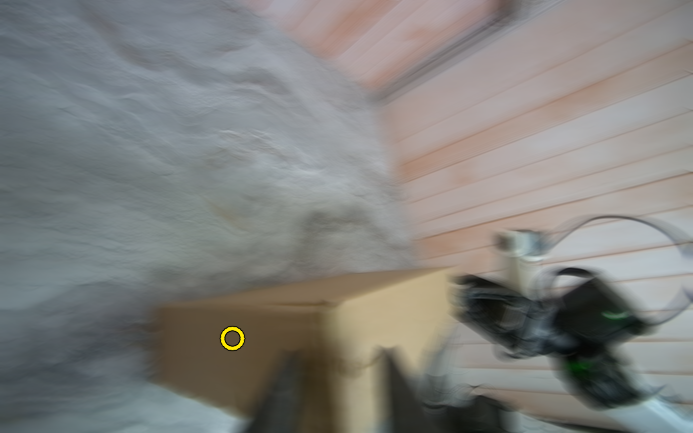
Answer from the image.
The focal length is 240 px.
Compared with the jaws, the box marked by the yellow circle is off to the left.
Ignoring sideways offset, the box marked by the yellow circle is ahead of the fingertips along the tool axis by 2.2cm.
